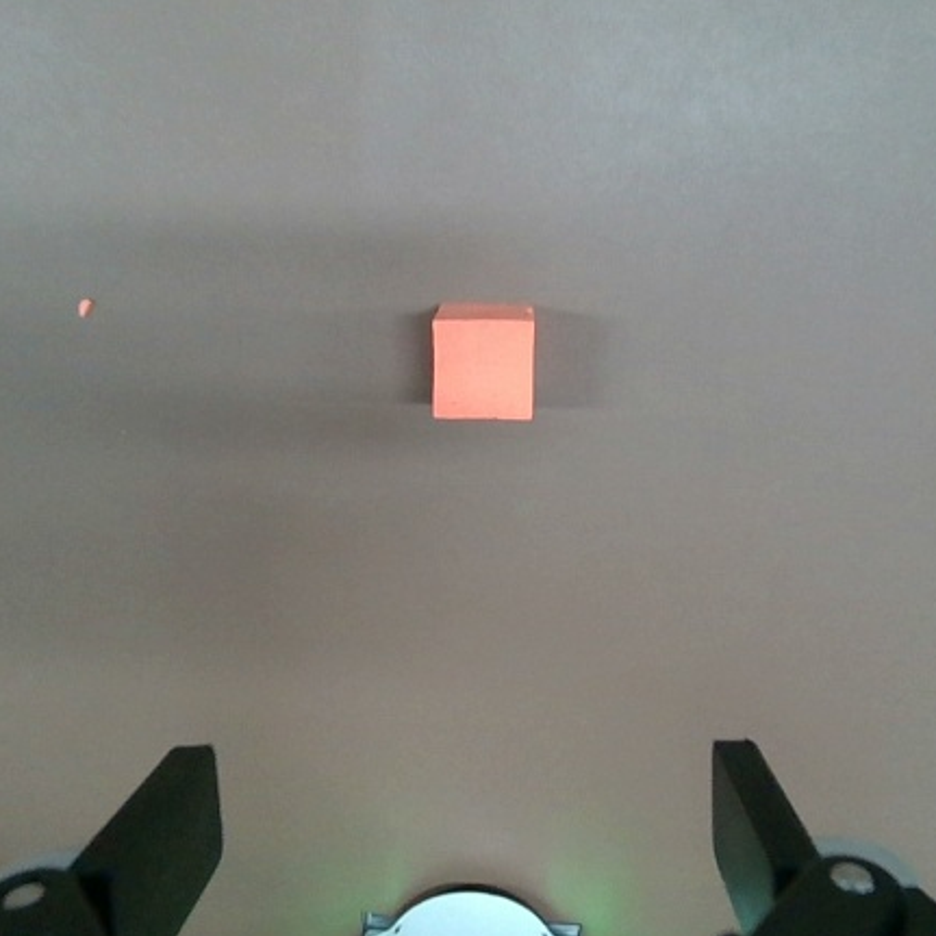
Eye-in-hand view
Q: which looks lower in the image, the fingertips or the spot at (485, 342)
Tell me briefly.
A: In the image, the fingertips appear lower than the spot at (485, 342).
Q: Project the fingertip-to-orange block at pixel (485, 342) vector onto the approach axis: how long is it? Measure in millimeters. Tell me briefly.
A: Something like 328 mm.
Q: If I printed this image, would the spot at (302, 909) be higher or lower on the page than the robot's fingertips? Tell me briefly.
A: The spot at (302, 909) is lower in the image.
